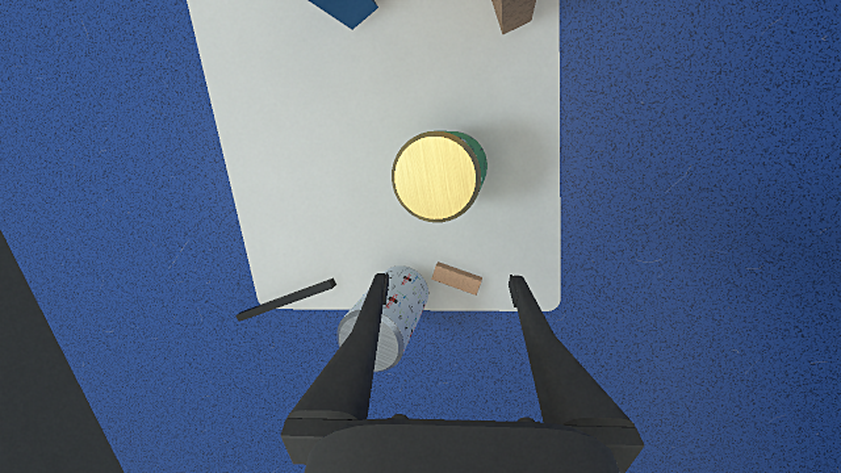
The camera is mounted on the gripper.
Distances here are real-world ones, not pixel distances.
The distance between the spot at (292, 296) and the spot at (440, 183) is 0.29 m.
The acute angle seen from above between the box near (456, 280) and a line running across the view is 16°.
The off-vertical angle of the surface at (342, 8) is 0°.
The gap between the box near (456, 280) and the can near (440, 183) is 0.07 m.
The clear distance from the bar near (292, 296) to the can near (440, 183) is 0.17 m.
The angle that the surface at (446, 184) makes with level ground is 0°.
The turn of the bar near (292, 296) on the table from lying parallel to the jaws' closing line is 24°.
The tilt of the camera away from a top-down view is 20°.
